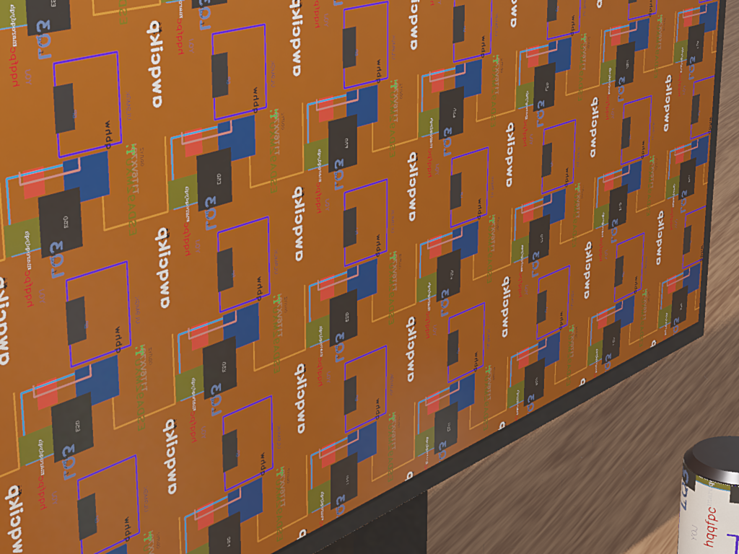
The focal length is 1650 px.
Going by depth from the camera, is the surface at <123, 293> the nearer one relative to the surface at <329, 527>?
yes
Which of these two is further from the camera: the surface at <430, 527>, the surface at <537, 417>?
the surface at <430, 527>
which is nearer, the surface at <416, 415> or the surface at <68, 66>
the surface at <68, 66>
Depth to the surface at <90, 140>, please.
roughly 550 mm
